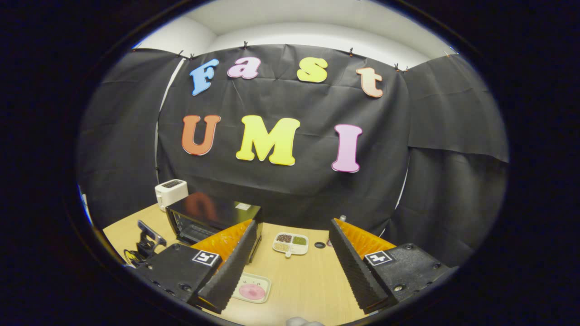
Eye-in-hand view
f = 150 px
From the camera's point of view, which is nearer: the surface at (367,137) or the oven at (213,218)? The oven at (213,218).
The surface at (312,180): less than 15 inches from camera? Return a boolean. False
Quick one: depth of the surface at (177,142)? About 768 millimetres.
